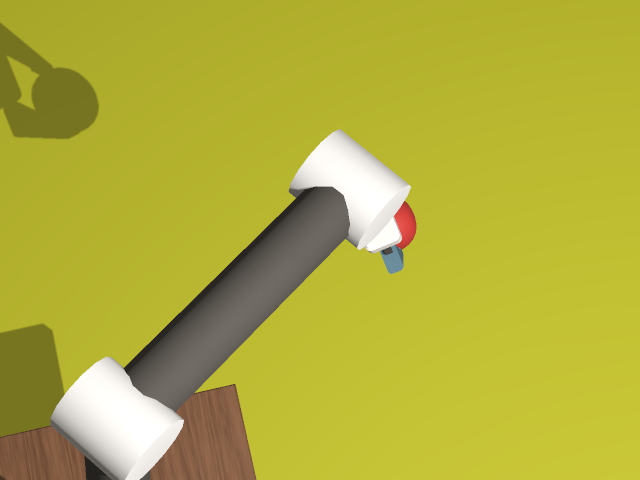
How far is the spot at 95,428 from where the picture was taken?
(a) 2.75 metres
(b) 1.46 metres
(b) 1.46 metres
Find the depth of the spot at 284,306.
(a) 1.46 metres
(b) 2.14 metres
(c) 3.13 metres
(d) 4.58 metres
(c) 3.13 metres
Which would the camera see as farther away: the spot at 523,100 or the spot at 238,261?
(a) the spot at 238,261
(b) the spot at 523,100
(b) the spot at 523,100
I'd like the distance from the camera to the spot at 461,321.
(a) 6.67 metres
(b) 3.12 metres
(b) 3.12 metres
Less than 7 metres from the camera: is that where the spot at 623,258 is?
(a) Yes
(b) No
(a) Yes
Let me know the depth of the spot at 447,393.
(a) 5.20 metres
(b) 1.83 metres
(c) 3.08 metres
(c) 3.08 metres
